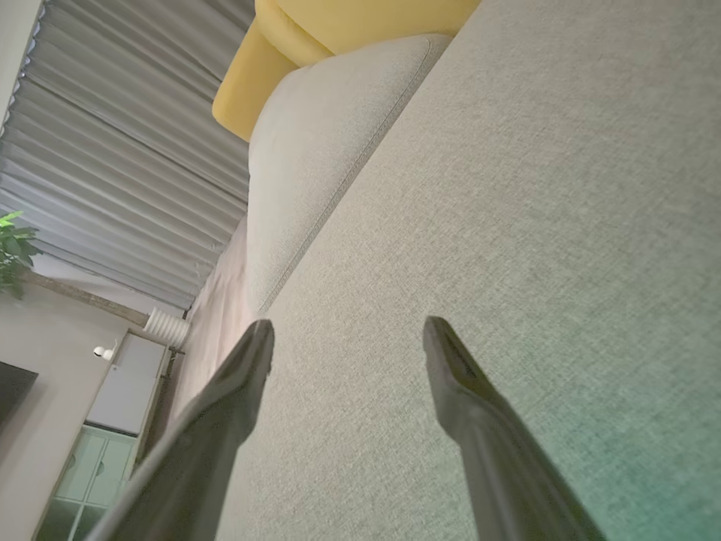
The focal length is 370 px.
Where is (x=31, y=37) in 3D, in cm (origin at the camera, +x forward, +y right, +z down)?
(269.7, -248.0, -176.9)

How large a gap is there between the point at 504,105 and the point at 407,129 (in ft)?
0.404

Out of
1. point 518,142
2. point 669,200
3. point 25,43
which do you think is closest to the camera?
point 669,200

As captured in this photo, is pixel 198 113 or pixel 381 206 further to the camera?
pixel 198 113

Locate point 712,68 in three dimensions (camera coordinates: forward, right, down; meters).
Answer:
(0.138, 0.127, -0.073)

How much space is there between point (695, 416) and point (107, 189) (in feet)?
13.383

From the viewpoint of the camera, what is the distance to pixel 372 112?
0.558m

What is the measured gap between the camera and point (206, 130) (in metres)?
3.328

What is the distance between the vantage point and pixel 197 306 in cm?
353.5

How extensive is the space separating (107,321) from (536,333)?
12.415 feet

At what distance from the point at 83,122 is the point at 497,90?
12.686 feet

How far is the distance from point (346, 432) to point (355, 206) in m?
0.210

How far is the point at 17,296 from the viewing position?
2.777 m

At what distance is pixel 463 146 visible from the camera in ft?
0.785

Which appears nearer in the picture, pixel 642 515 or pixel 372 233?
pixel 642 515

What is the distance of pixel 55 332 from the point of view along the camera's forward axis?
2727 mm

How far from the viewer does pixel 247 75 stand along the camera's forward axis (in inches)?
97.08

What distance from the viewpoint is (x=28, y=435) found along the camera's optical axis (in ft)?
6.635

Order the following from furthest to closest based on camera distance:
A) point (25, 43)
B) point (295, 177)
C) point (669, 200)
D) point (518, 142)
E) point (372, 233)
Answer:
point (25, 43) → point (295, 177) → point (372, 233) → point (518, 142) → point (669, 200)

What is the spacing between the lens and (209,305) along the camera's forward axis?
3051mm

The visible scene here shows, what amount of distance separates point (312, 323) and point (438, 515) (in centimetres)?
17.4

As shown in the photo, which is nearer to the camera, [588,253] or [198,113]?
[588,253]

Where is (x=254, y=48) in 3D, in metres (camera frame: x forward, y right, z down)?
(2.393, -0.665, -1.393)
